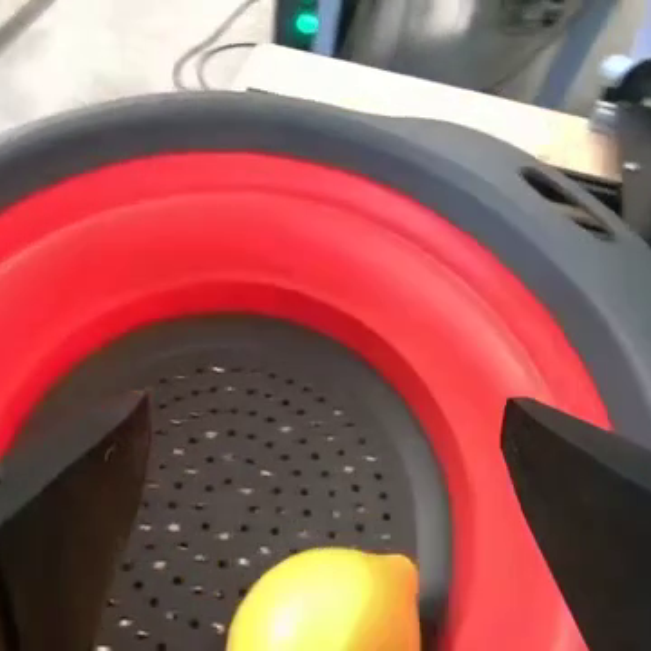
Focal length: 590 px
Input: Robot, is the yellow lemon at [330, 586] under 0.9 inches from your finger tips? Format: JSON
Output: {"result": false}
